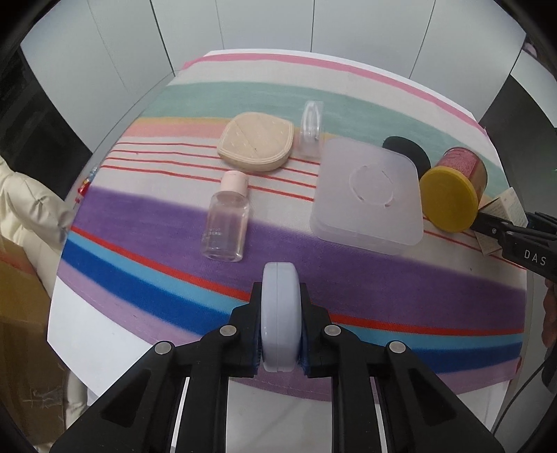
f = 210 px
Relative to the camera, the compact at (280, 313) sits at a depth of 0.078 metres.
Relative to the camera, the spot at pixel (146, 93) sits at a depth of 0.883 metres.
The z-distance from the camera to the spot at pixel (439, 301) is 0.128 metres.
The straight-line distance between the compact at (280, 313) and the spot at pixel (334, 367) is 0.029 metres.
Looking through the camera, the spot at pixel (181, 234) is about 0.152 metres away.
